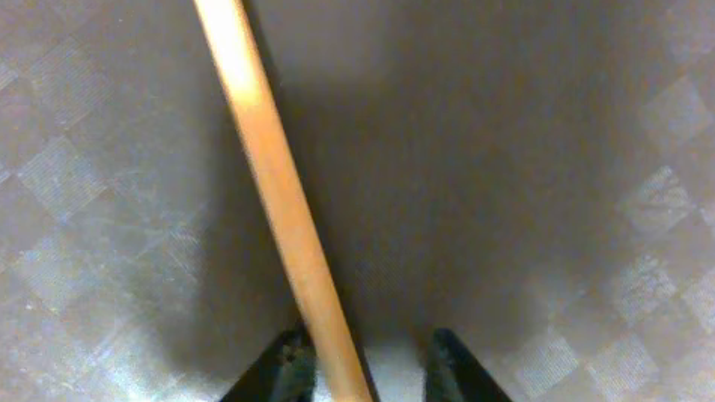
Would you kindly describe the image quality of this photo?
The image is rather blurry, with bright glare in places and a soft shadow across the middle.

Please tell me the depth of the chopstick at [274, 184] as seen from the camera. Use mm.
Roughly 86 millimeters from the viewpoint.

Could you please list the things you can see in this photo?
I can see a long, thin orange-brown stick, a grey surface with a checkered pattern, and two dark gripper tips at the bottom edge.

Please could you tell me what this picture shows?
It shows a close-up view of a slender orange-brown stick lying diagonally on a grey checkered surface, with the dark tips of a gripper at the bottom.

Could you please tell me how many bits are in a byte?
Eight bits.

